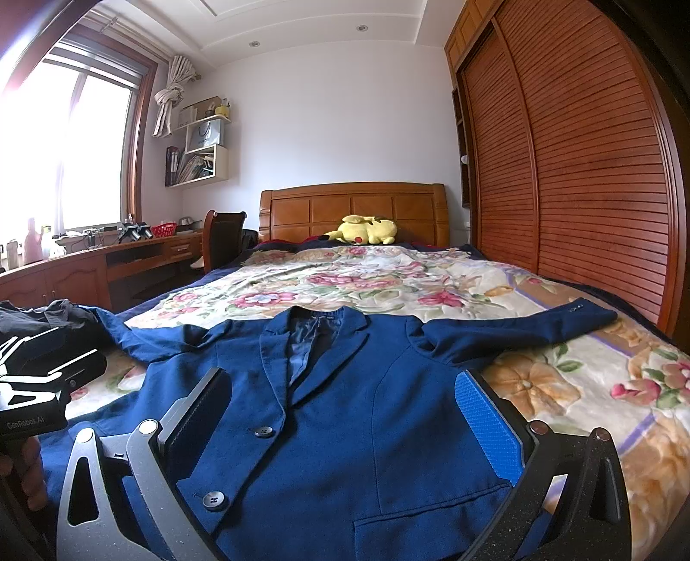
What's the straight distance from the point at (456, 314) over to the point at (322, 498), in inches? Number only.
19.7
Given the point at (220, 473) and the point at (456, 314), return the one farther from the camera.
point at (456, 314)
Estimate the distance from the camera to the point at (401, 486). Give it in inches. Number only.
6.2
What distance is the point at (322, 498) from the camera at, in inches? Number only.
5.8
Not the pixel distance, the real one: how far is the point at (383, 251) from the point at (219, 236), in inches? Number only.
37.5
